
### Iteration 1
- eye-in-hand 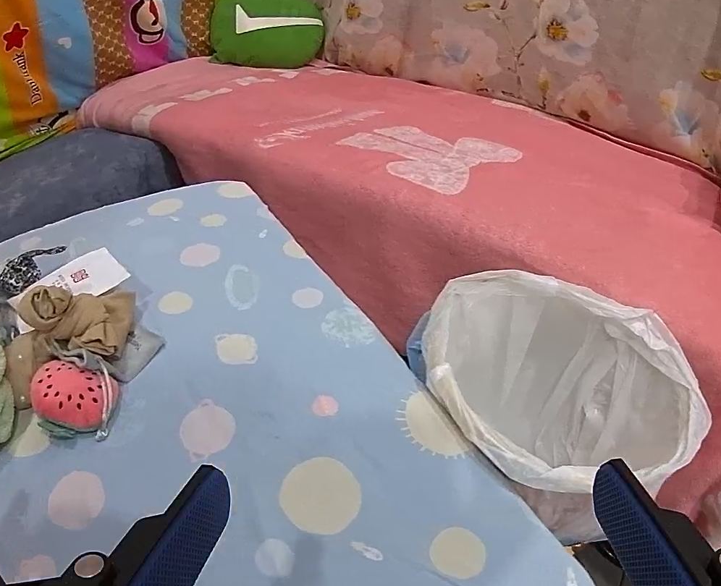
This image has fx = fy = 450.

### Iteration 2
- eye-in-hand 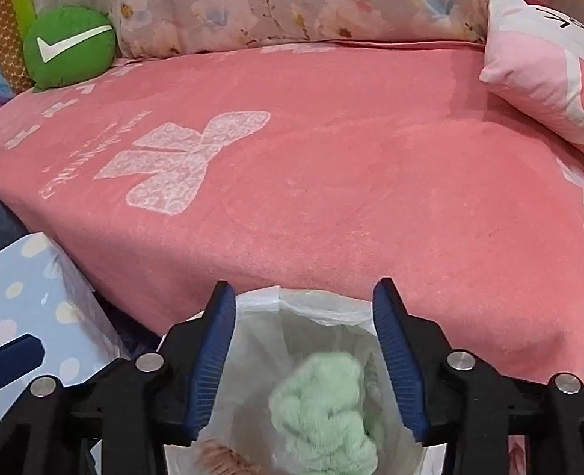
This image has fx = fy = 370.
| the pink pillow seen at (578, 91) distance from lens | 38.3 cm |
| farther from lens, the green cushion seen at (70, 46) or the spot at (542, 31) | the green cushion seen at (70, 46) |
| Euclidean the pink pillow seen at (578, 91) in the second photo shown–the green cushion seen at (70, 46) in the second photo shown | 136.6 cm |
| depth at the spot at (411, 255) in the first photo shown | 53.9 cm |
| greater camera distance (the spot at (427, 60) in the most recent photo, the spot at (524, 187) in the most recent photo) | the spot at (427, 60) in the most recent photo |
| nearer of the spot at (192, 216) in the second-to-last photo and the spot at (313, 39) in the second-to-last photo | the spot at (192, 216) in the second-to-last photo |
